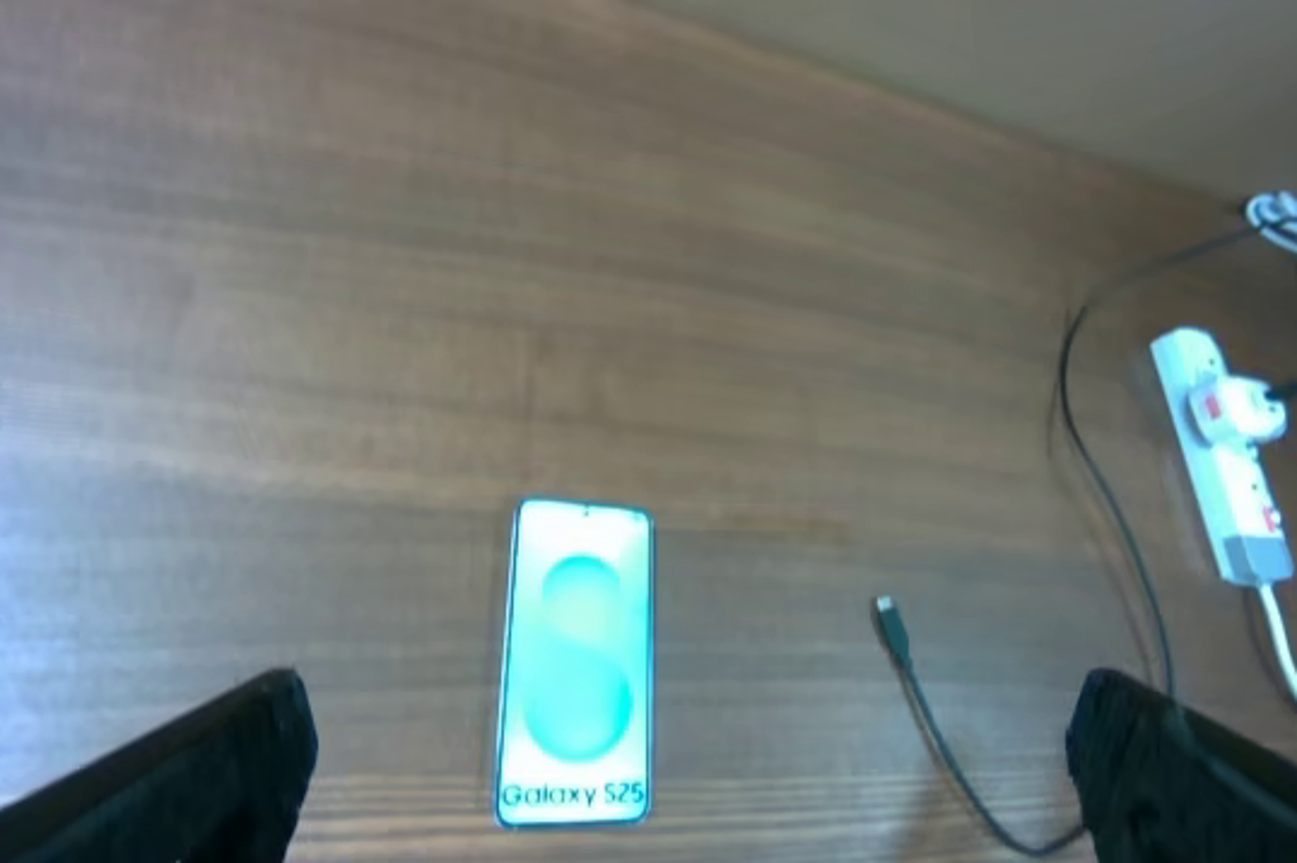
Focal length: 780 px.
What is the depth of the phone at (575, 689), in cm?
35.0
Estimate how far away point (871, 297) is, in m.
0.536
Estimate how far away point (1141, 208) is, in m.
0.720
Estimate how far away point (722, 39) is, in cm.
57.1
